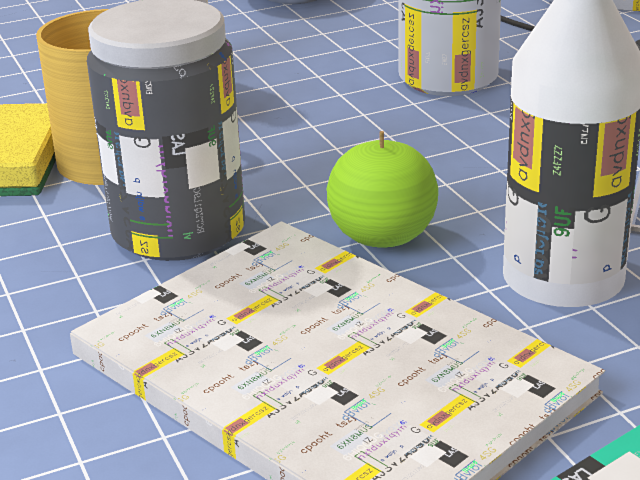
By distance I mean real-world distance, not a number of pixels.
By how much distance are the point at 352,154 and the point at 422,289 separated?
0.10m

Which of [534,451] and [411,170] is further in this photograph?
[411,170]

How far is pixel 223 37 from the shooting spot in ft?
2.33

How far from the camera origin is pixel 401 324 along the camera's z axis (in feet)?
2.16

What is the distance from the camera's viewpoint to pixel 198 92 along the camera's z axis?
2.292 feet

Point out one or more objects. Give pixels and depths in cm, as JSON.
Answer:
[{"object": "jar", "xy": [167, 127], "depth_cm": 70.1}]

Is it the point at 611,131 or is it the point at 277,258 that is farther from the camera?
the point at 277,258

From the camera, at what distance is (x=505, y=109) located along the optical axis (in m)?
0.92

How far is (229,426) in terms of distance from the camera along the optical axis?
0.59m

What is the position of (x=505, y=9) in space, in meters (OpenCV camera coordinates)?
(0.164, -0.204, 1.104)

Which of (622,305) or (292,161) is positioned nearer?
(622,305)

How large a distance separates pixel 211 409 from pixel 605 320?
0.23m

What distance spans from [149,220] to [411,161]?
157 mm

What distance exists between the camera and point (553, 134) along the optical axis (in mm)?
645

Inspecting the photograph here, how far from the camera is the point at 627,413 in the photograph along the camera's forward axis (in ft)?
2.00

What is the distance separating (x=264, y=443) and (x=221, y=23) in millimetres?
254

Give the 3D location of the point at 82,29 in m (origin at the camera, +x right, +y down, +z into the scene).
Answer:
(-0.163, -0.145, 0.860)

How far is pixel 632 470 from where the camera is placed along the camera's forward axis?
0.55 m
